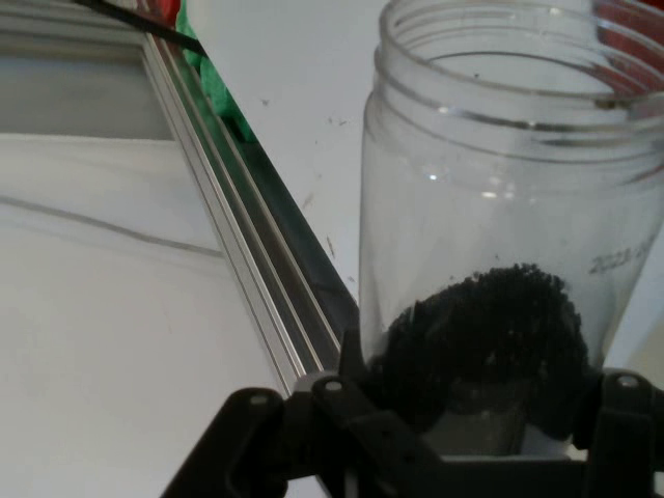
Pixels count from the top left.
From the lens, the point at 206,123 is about 34.0 inches away.
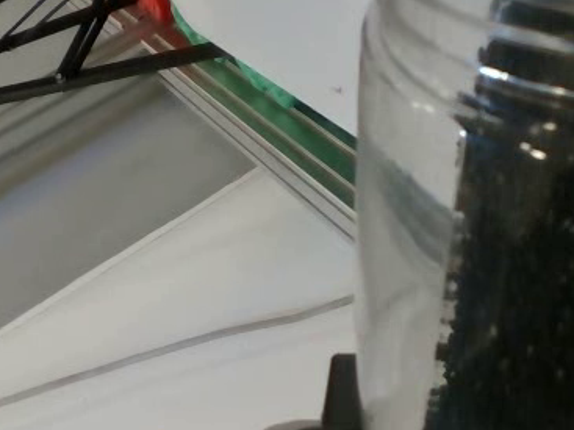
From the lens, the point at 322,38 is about 24.0 inches away.
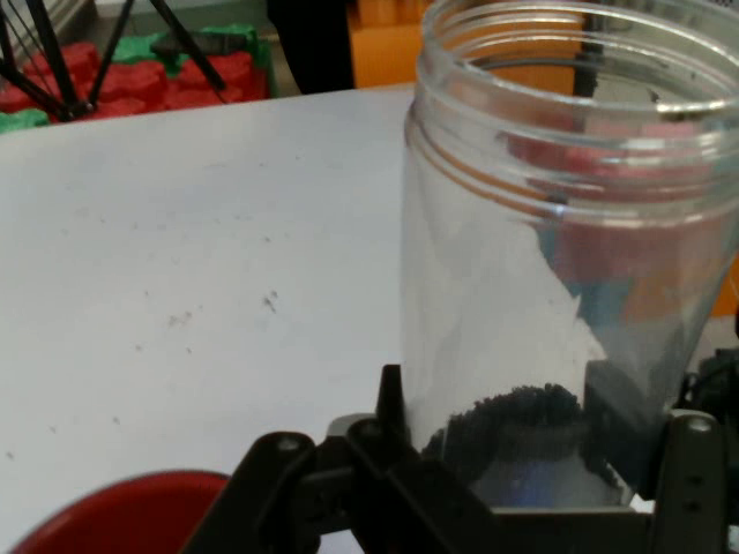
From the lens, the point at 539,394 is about 5.1 inches away.
